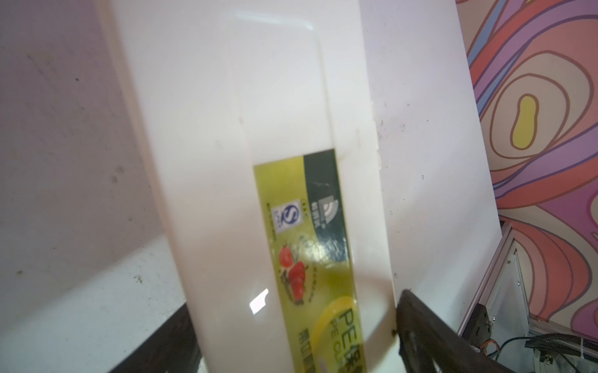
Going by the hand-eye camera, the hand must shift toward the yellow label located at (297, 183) up.
